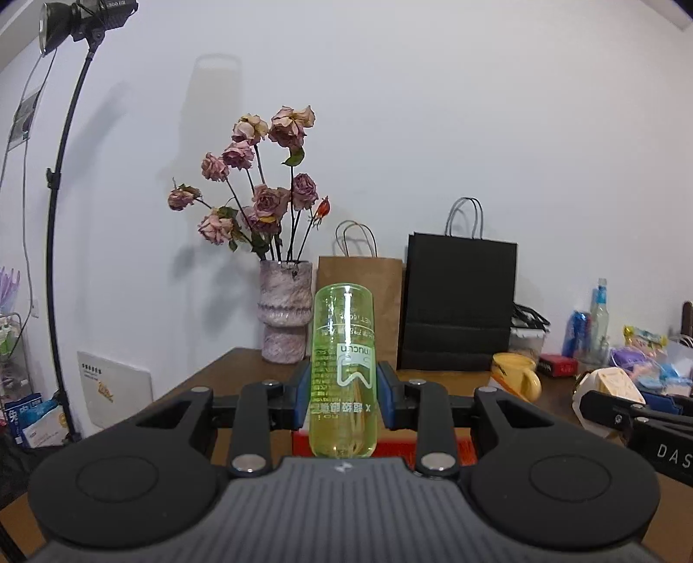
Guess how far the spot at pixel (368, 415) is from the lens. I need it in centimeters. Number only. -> 13.7
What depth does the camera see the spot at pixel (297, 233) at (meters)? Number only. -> 0.828
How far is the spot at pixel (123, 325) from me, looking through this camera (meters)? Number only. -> 0.920
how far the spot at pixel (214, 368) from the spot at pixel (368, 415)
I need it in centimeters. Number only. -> 62.4
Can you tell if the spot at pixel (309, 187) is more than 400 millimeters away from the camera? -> Yes.
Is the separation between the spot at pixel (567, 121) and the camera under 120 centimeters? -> Yes.
